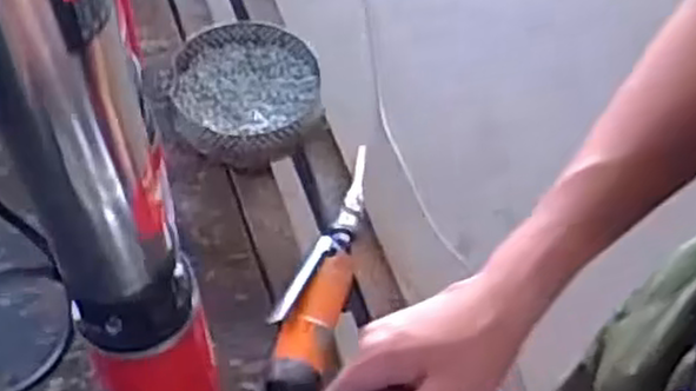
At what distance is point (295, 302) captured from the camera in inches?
26.87

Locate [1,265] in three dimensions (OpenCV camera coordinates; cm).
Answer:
(-29.2, 5.9, 73.6)

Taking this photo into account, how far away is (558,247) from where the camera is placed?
1.609ft

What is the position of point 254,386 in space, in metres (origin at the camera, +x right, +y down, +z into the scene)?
(-0.072, 0.148, 0.686)

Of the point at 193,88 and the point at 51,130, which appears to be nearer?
the point at 51,130

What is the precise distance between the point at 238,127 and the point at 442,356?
38.3cm

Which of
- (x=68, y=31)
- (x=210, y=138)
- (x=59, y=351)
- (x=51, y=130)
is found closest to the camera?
(x=68, y=31)

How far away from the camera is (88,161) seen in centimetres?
41.6

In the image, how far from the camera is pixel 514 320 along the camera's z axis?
489 millimetres

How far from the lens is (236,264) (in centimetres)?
74.9

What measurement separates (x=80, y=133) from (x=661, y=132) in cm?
31.4

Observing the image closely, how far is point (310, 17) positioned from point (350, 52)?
0.148m

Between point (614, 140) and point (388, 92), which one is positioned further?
point (388, 92)

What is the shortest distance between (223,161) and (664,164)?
16.12 inches

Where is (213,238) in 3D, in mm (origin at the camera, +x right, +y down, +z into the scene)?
(-116, 37, 764)

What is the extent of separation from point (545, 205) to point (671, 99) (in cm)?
9.1

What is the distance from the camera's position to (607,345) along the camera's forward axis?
0.849 meters

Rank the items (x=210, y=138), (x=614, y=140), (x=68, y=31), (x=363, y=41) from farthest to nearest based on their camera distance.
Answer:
(x=363, y=41)
(x=210, y=138)
(x=614, y=140)
(x=68, y=31)

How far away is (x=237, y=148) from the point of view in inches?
30.98

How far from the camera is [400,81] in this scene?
240.4cm

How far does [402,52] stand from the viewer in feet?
7.964

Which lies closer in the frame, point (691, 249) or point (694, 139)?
point (694, 139)

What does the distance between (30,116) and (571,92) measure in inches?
88.67
